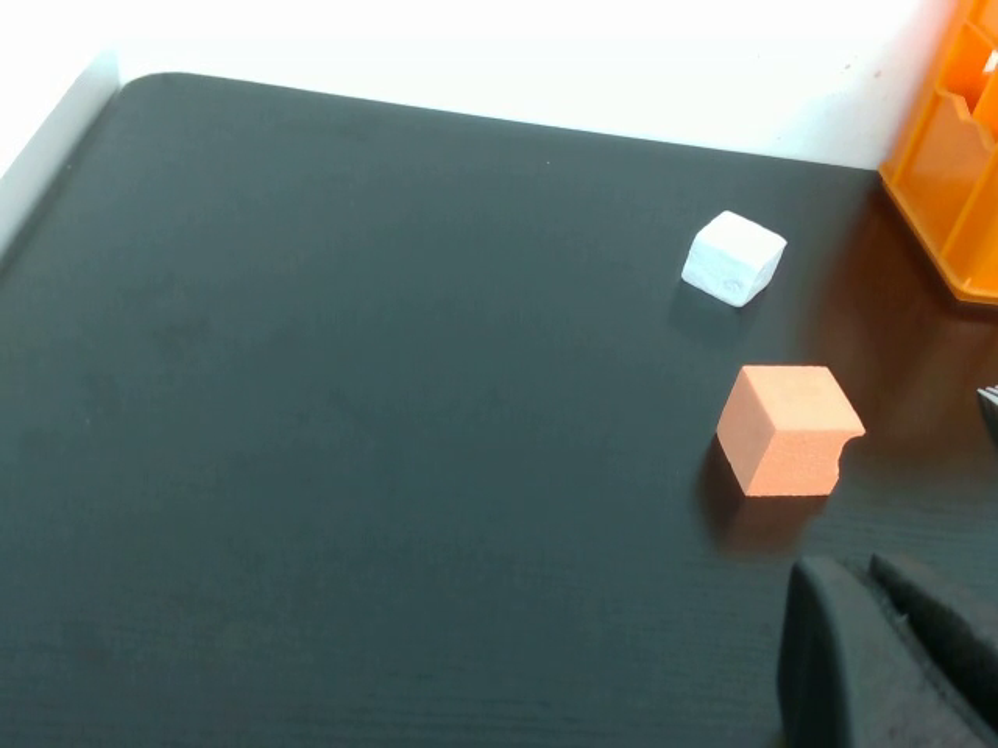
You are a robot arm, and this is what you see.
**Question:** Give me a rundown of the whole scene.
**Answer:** A dark tabletop, mostly empty, has a white block and an orange block with a chipped edge on its right side. Part of an orange plastic container shows at the top right, and dark gripper fingers poke in at the bottom right. Behind the table it's bright white.

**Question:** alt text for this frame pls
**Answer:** Orange and white blocks on dark table

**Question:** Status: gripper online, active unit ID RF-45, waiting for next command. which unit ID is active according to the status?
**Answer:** The active unit ID is RF-45.

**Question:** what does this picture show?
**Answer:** It shows a wrist-camera view of a dark table with two small blocks, part of an orange plastic container and the tips of a dark gripper.

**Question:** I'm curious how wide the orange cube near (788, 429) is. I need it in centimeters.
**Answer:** 6.0cm

